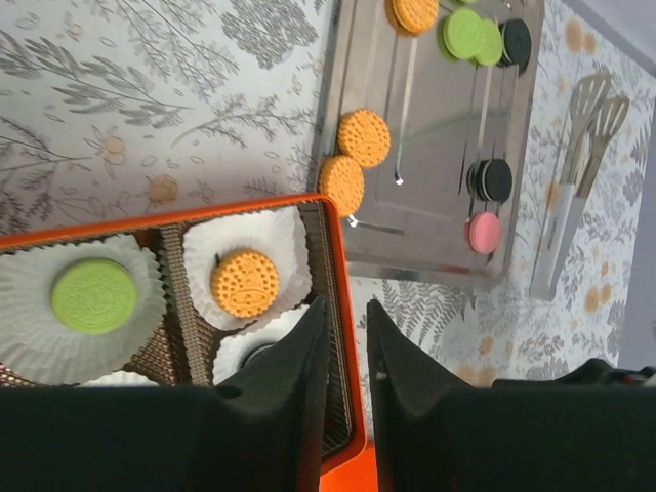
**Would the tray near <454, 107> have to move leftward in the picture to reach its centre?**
Yes

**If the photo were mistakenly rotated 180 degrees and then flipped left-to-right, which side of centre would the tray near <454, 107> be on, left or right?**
Right

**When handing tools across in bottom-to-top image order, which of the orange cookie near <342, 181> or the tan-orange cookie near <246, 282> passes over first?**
The tan-orange cookie

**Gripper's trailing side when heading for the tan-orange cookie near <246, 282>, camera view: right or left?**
Right

